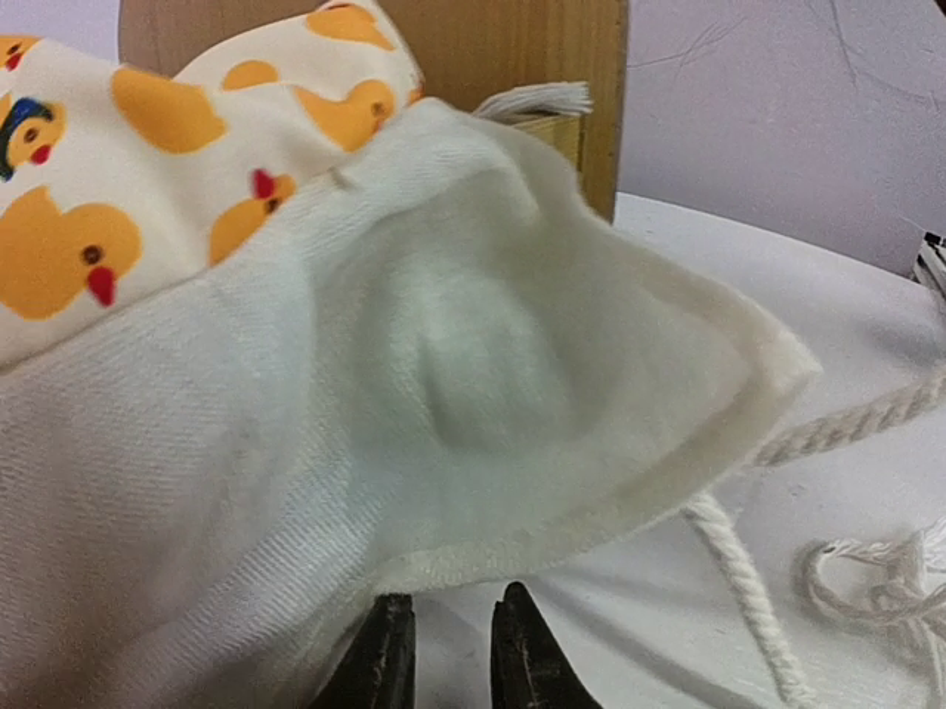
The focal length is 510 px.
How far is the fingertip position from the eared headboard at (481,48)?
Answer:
roughly 0.159 m
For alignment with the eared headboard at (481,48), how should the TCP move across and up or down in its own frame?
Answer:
0.008 m to the right, 0.113 m up
